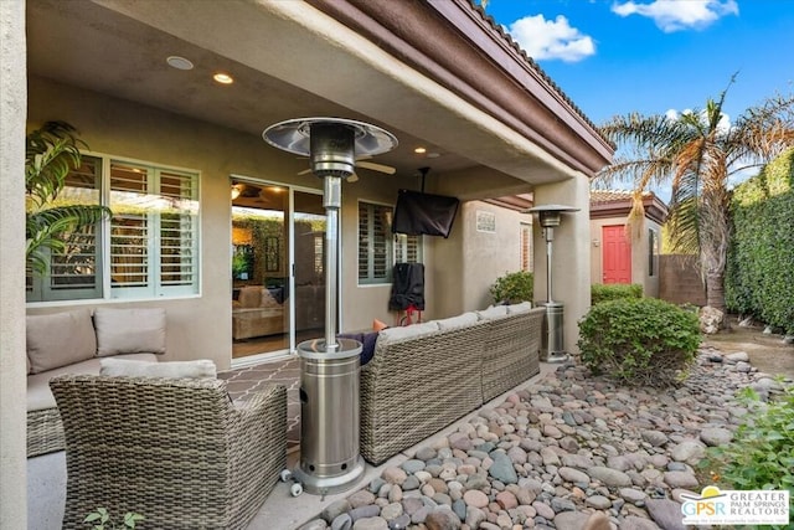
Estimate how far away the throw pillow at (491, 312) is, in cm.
410.7
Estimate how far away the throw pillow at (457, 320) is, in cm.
353.5
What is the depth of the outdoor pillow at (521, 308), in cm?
456.6
